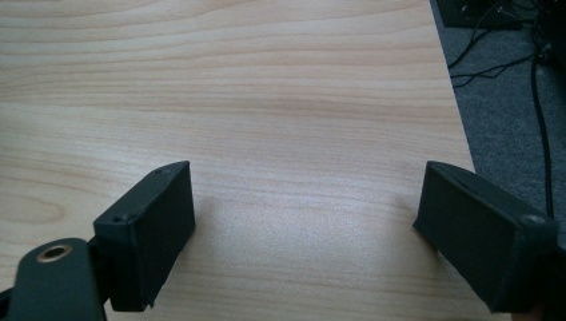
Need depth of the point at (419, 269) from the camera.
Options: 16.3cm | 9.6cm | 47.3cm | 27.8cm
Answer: 9.6cm
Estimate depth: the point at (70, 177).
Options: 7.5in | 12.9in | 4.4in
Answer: 4.4in
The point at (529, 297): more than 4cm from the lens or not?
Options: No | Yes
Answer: Yes
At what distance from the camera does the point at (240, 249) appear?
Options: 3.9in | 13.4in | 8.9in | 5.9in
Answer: 3.9in
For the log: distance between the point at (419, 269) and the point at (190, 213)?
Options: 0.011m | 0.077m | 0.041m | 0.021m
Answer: 0.077m
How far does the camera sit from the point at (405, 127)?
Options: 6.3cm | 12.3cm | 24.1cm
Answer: 12.3cm
